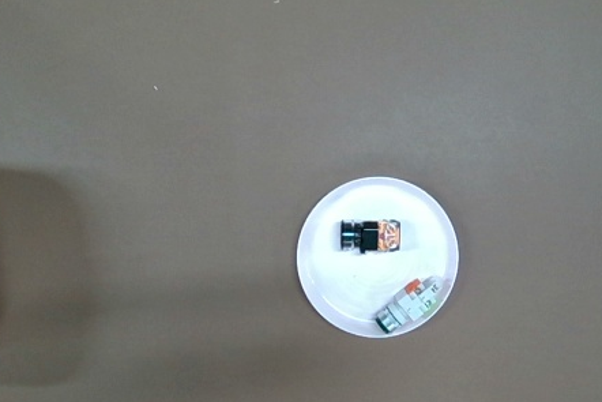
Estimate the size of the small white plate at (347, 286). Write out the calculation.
Actual span ≈ 18.5 cm
Edges: (297, 257), (458, 257)
Apparent span = 458 − 297 = 161 px
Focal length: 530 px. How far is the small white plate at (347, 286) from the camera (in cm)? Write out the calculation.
Distance = focal length × actual span / apparent span = 530 × 18.5 / 161 = 60.9 cm
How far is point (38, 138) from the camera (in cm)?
59.8
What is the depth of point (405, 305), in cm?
59.1
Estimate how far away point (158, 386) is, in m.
0.633
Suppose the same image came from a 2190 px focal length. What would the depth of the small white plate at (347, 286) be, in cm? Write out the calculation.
Distance = focal length × actual span / apparent span = 2190 × 18.5 / 161 = 251.6 cm
